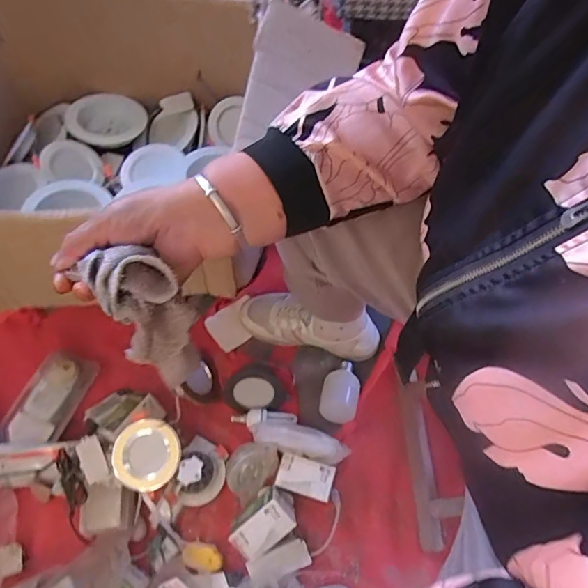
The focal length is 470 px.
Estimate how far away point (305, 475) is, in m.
0.674
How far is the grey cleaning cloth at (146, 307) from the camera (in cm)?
34.6
